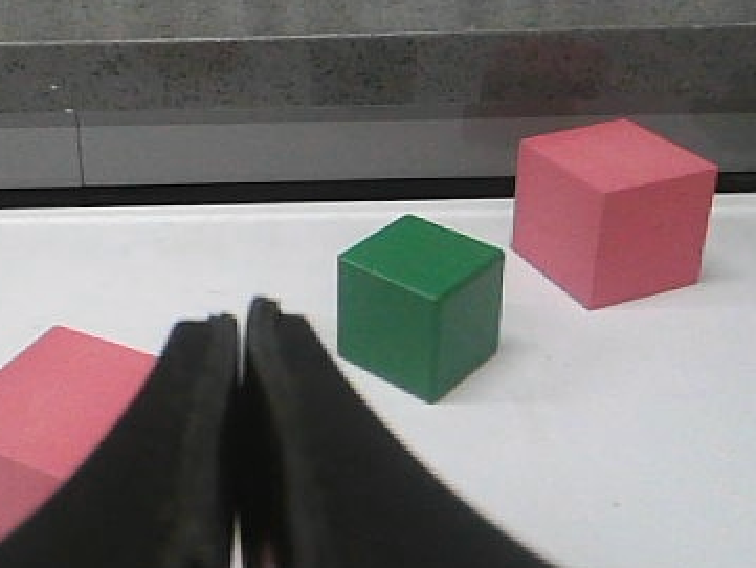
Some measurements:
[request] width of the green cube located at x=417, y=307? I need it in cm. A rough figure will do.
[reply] ~7 centimetres
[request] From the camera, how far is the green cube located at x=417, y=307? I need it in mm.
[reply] ~392 millimetres
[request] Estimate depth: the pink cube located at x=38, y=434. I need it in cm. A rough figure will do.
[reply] ~30 centimetres
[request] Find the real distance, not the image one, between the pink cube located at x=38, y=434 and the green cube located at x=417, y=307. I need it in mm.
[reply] ~156 millimetres
